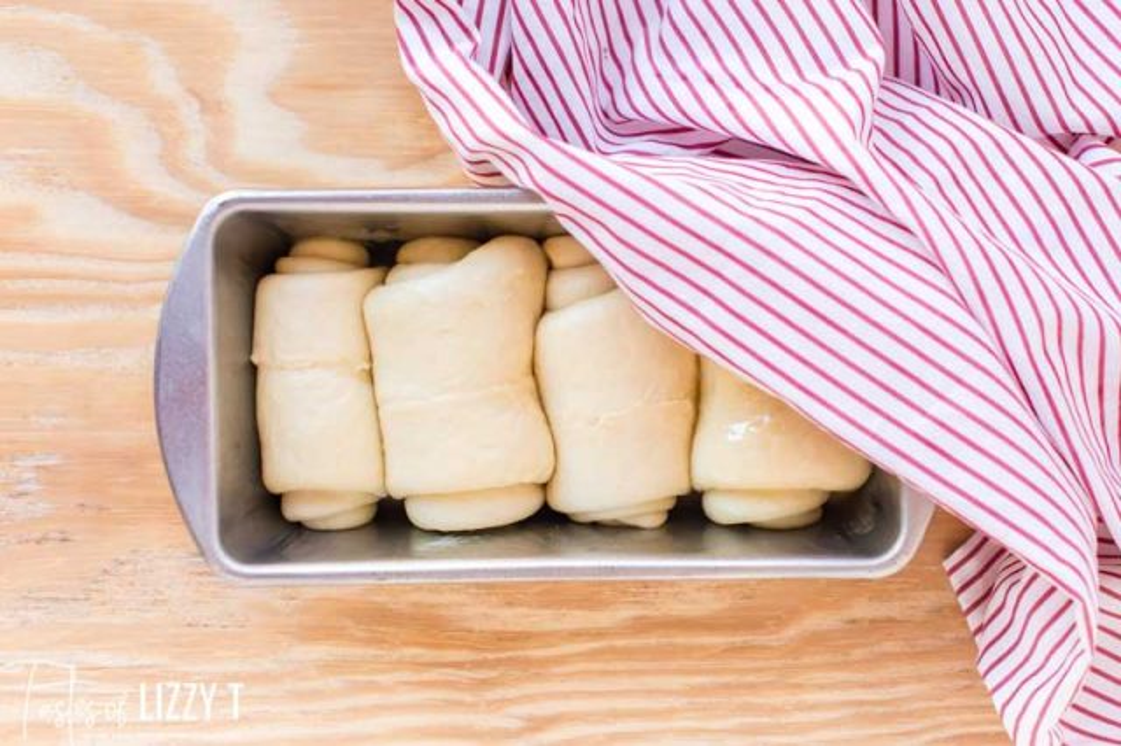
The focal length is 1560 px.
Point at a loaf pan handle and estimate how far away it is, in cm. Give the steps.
Position in the image: (190, 386)
Opposite edges: (204, 211), (207, 557)
Apparent span = sqrt((207 - 204)**2 + (557 - 211)**2) = 346 px
True span ~ 11.1 cm
Distance = focal length * true span / apparent span = 1560 * 11.1 / 346 = 50.0 cm
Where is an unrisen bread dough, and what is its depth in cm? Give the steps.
Position in the image: (463, 380)
Opposite edges: (456, 240), (466, 527)
Apparent span = sqrt((466 - 456)**2 + (527 - 240)**2) = 287 px
True span ~ 9.7 cm
Distance = focal length * true span / apparent span = 1560 * 9.7 / 287 = 52.7 cm
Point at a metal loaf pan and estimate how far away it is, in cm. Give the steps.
Position in the image: (387, 541)
Opposite edges: (162, 337), (887, 573)
Apparent span = sqrt((887 - 162)**2 + (573 - 337)**2) = 762 px
True span ~ 25.3 cm
Distance = focal length * true span / apparent span = 1560 * 25.3 / 762 = 51.8 cm
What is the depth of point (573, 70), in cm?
54.5
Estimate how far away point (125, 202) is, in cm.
57.0
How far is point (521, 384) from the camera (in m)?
0.530
